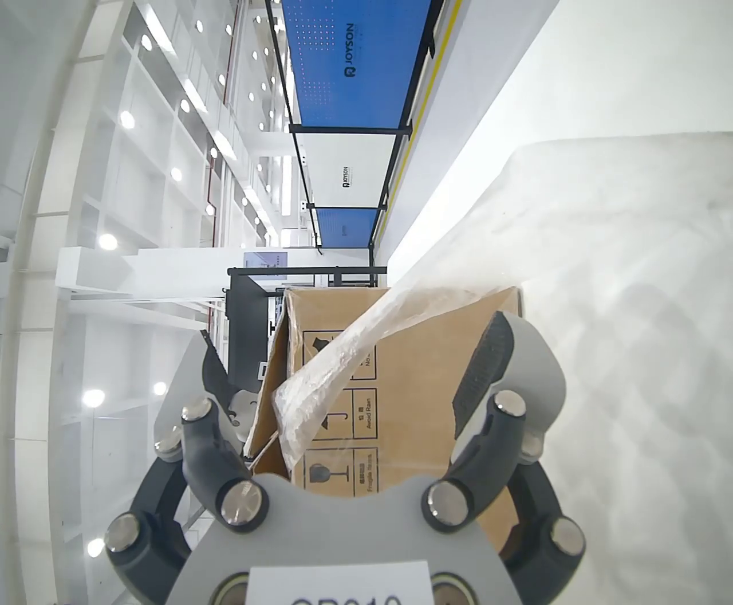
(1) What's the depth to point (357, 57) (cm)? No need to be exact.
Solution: 148 centimetres from the camera.
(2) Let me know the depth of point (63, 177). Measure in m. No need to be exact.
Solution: It's roughly 2.65 metres from the lens.
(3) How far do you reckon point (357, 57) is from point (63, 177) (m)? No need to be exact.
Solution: They're about 3.34 metres apart.
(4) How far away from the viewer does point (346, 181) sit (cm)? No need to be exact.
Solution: Estimated at 253 centimetres.
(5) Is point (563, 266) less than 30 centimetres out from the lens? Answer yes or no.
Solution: yes
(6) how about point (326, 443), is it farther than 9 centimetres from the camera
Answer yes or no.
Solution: yes
